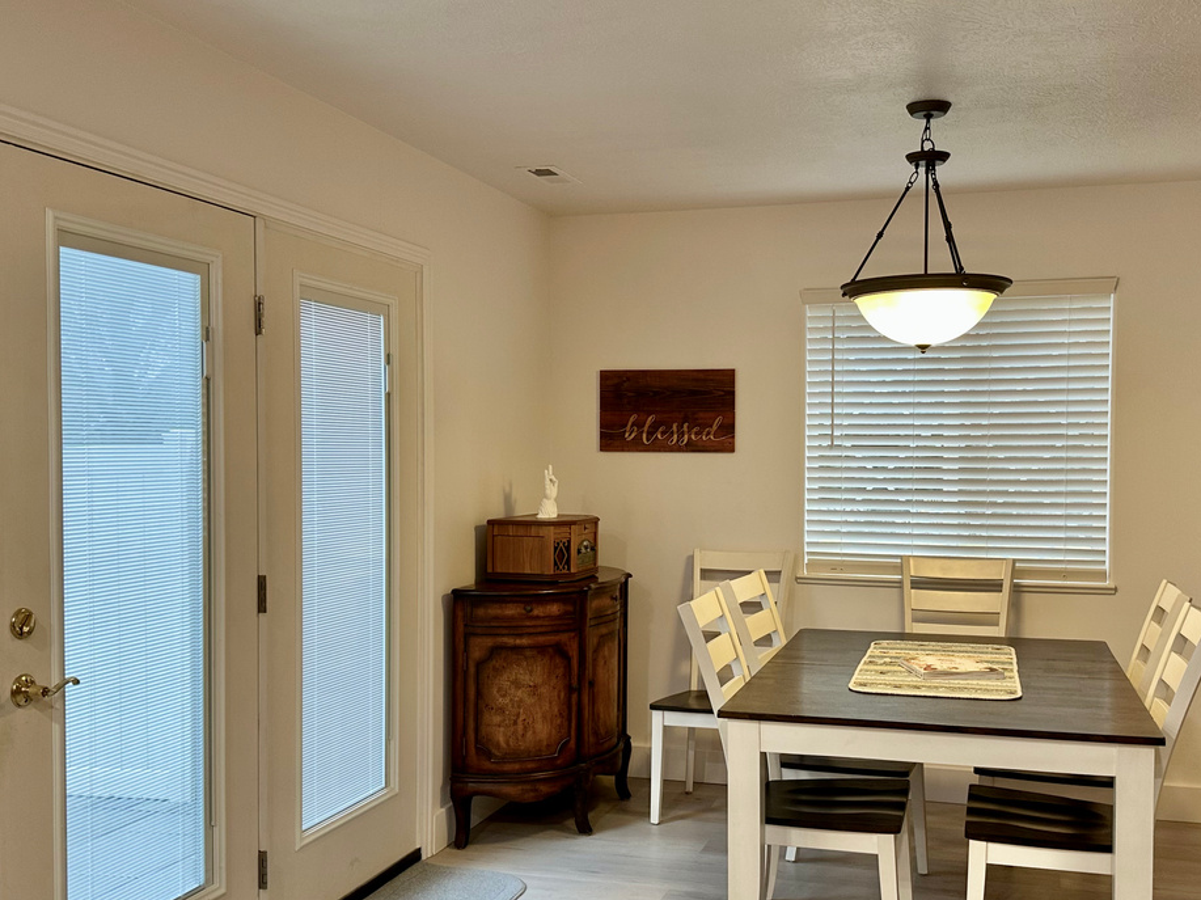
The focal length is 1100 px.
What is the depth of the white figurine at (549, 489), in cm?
435.5
